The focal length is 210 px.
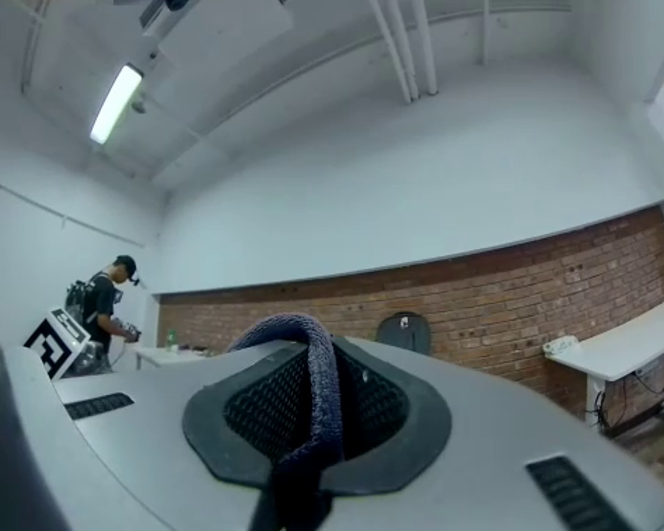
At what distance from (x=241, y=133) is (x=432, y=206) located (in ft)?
7.217

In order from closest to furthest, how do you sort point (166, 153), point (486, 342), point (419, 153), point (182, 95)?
point (486, 342) → point (419, 153) → point (182, 95) → point (166, 153)

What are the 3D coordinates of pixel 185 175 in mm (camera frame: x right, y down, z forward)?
(-2243, -1318, 2624)

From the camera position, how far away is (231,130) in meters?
1.982

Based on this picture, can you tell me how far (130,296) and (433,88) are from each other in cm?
438.7

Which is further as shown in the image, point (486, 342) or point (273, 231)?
point (273, 231)

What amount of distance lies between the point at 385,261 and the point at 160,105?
272.5 centimetres

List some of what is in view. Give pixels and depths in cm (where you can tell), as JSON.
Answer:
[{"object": "cloth", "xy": [324, 398]}, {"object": "backpack", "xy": [405, 332], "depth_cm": 114.4}]

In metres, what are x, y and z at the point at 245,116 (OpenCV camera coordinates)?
(-0.927, -1.580, 1.827)

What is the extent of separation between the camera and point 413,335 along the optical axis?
43.13 inches

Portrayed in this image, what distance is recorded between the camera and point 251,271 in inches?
68.41

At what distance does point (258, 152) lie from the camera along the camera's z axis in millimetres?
2090

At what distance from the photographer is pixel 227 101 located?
1.670m

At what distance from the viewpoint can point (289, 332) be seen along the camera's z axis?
0.360 ft

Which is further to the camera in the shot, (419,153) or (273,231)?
(273,231)

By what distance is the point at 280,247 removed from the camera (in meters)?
1.651

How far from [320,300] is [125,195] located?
3.460 metres

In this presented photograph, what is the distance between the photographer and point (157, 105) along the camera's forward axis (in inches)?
56.99
